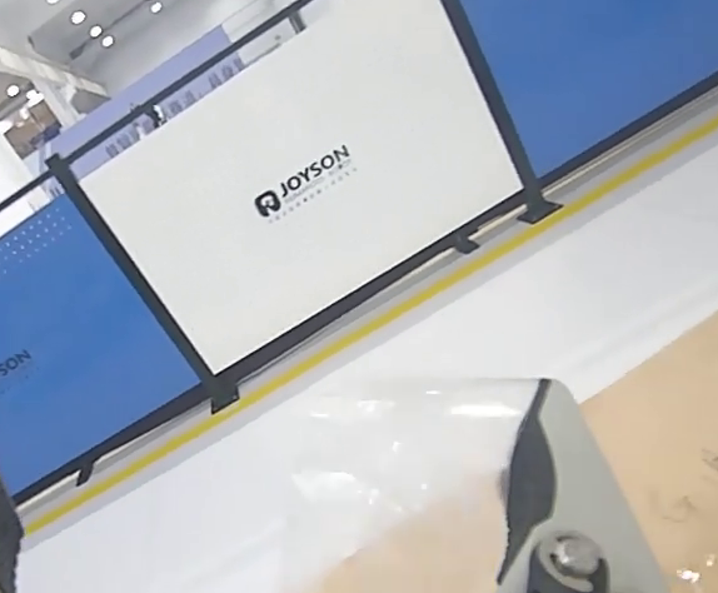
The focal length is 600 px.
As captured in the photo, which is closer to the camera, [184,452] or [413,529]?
[413,529]

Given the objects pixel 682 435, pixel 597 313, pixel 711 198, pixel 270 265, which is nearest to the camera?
pixel 682 435

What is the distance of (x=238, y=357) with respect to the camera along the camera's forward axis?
8.341 ft

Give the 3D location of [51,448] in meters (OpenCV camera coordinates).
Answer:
(-1.324, 0.659, 2.368)

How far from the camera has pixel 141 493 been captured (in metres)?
2.156

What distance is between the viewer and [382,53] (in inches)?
91.46

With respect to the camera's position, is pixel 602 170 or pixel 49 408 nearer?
pixel 49 408

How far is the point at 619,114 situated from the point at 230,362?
1.837 m

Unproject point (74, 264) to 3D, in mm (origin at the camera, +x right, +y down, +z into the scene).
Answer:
(-1108, -138, 2217)

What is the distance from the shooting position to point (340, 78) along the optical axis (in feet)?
7.592

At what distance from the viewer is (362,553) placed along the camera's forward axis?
272 millimetres

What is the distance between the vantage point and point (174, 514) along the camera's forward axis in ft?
6.345

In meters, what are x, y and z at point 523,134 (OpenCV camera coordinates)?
(0.623, -0.624, 2.557)

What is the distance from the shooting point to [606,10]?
98.22 inches

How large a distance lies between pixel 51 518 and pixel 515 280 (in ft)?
6.886

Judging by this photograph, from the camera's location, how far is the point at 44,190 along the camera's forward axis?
219.3 cm

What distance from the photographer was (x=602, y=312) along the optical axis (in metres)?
1.882

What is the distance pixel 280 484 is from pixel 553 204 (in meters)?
1.597

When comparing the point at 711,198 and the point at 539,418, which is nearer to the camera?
the point at 539,418

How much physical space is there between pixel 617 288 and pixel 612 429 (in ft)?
5.894

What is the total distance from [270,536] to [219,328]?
3.513ft

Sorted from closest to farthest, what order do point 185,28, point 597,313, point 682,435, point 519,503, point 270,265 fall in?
point 519,503 → point 682,435 → point 597,313 → point 270,265 → point 185,28

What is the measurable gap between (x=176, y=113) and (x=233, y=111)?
210 mm
